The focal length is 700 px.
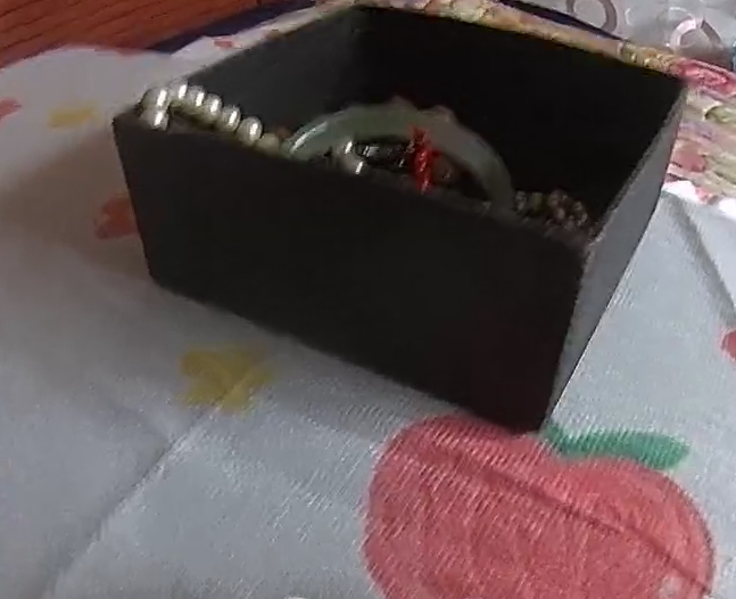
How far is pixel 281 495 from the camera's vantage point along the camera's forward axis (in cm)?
14.9

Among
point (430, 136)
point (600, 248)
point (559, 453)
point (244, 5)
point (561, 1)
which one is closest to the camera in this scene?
point (600, 248)

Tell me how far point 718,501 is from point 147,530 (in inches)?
5.23

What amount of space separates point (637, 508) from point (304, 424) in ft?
0.266

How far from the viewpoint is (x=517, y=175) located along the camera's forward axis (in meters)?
0.247

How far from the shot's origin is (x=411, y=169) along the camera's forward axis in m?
0.200

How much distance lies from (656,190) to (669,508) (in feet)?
0.352

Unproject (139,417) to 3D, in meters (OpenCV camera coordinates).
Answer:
(-0.057, 0.028, 0.168)

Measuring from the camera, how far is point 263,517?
14.5 centimetres

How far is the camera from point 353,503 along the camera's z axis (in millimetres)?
148

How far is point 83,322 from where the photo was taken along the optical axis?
0.196 meters

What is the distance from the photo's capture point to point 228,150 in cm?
16.0

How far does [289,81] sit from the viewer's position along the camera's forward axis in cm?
23.3

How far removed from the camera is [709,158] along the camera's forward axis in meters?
0.916

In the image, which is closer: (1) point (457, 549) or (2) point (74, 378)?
(1) point (457, 549)

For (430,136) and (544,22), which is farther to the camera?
(544,22)

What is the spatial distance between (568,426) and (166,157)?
0.121 metres

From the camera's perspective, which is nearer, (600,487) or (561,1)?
(600,487)

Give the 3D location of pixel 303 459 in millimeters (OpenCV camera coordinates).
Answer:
(-15, 36, 157)

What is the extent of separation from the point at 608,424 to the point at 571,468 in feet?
0.060

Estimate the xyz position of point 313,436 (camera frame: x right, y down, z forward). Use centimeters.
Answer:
(-1.3, 3.2, 16.3)

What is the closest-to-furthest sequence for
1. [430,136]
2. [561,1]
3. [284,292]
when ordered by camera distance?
1. [284,292]
2. [430,136]
3. [561,1]

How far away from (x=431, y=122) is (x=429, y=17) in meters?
0.064
